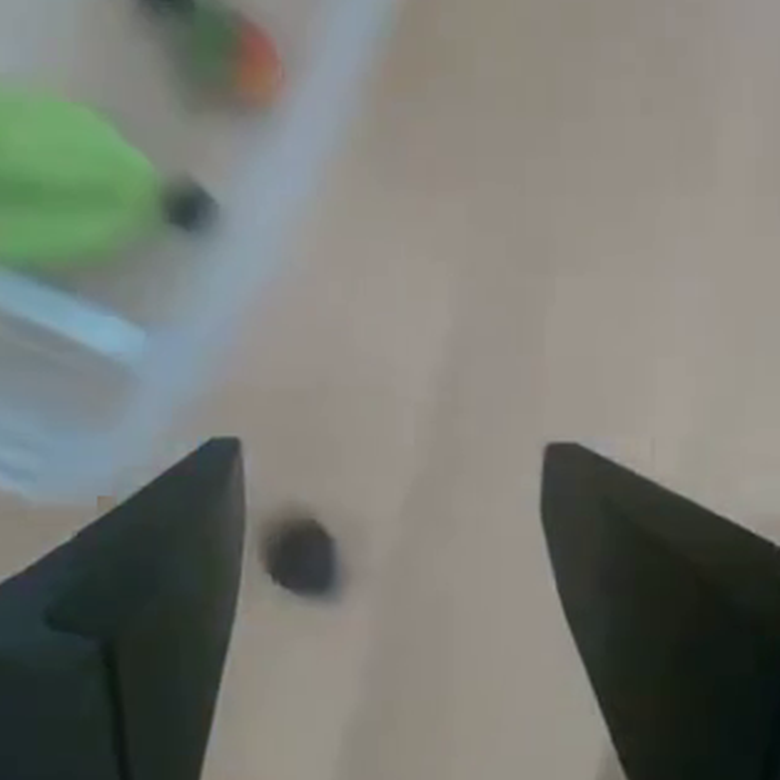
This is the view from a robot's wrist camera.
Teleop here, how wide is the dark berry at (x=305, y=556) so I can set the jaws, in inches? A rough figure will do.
1

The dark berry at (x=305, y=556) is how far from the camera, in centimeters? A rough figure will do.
26

